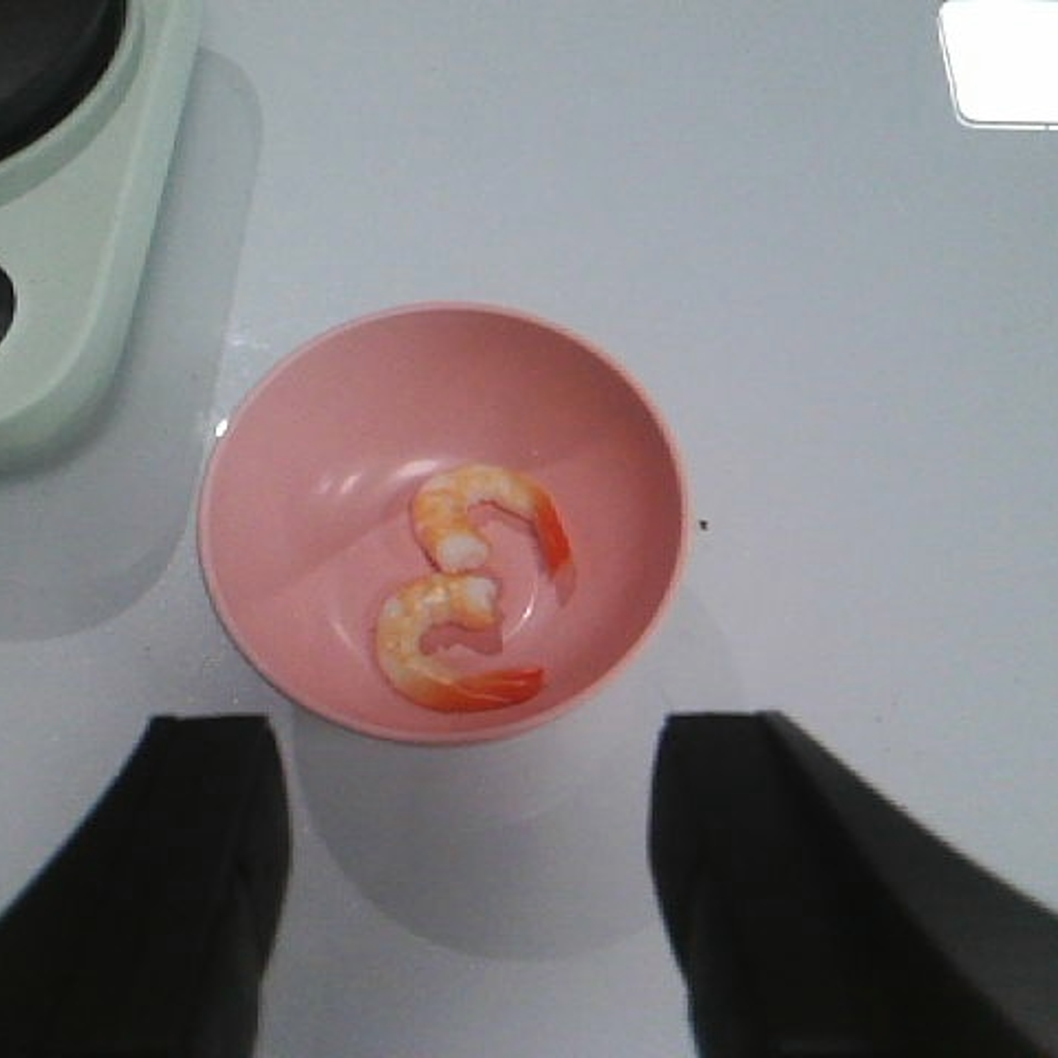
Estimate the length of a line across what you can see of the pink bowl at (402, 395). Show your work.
Actual span: about 13.2 cm
Edge pixels: (199, 523), (686, 523)
Span in the image = 686 - 199 = 487 px
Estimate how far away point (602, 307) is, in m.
0.40
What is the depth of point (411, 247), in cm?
41.6
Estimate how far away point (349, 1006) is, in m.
0.29
